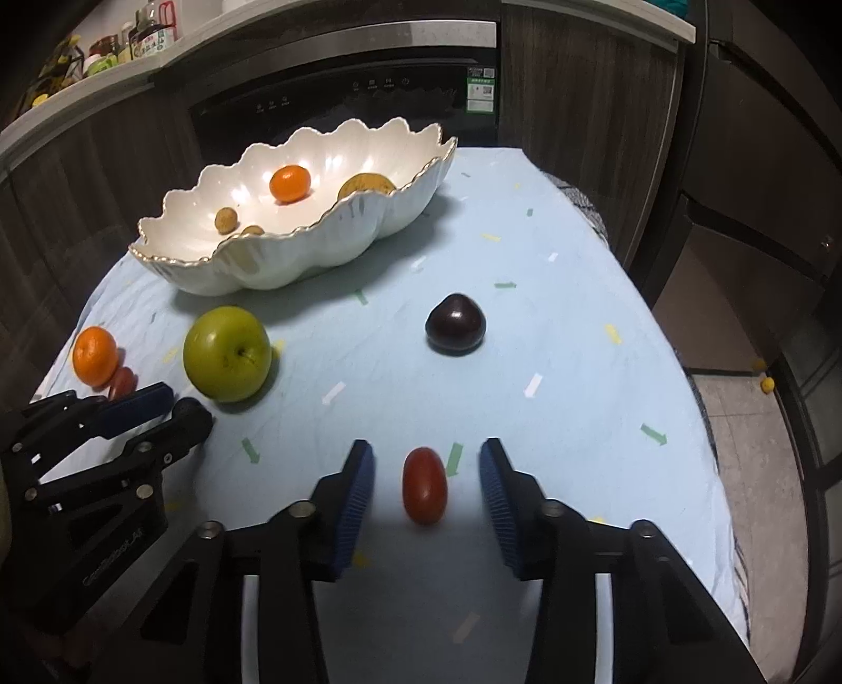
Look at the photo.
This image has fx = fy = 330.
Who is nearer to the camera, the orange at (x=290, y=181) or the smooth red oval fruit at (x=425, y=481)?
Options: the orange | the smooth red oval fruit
the smooth red oval fruit
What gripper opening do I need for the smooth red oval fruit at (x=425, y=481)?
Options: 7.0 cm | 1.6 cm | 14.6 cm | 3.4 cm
1.6 cm
